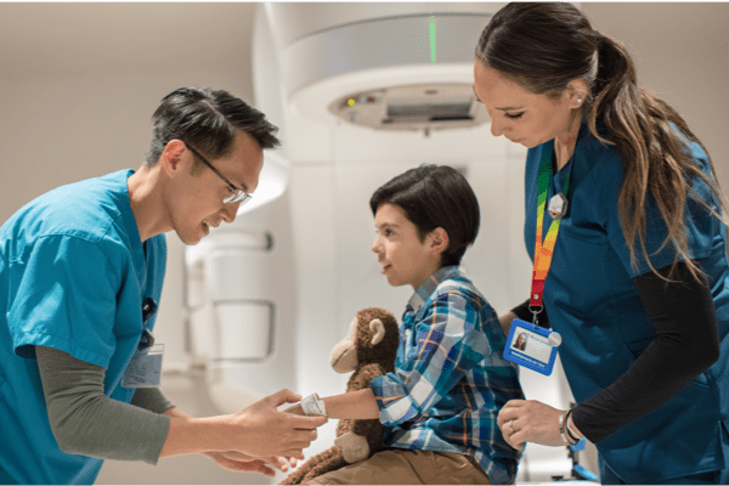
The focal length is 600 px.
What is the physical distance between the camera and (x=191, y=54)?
2.24 metres

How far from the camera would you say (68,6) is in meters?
2.03

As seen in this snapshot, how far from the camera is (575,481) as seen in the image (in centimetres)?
149

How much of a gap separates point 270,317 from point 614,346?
4.12 feet

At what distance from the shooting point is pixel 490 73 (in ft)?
3.41

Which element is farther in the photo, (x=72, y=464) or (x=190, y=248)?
(x=190, y=248)

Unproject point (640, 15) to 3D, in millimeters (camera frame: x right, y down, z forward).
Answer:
(984, -811, 2150)

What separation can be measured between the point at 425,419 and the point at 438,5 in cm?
99

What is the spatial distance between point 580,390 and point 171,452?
28.4 inches

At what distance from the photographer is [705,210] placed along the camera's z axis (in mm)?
933

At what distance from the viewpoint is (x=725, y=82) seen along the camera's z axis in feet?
7.22

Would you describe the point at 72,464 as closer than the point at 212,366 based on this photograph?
Yes

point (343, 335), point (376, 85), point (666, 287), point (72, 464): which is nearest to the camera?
point (666, 287)

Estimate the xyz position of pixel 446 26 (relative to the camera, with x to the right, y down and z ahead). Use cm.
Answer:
(20, -54, 150)

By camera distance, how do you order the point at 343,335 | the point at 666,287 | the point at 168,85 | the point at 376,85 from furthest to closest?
1. the point at 168,85
2. the point at 343,335
3. the point at 376,85
4. the point at 666,287

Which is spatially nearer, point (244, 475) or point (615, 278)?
point (615, 278)

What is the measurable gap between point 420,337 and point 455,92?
716 mm

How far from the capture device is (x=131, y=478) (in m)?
2.23

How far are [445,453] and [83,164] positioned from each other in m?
1.79

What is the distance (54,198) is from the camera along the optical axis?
1072mm

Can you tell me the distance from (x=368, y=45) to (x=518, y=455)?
3.38ft

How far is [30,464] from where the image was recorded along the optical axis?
105cm

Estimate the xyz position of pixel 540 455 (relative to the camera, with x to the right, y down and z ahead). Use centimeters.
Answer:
(57, 69, 195)
